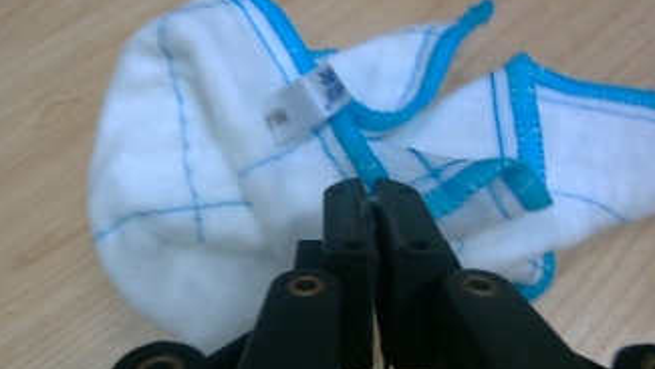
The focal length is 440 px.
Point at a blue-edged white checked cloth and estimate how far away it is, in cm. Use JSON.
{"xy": [545, 156], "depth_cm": 13.6}
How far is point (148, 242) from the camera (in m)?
0.124
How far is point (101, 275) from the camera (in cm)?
15.2
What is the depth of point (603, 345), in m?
0.128
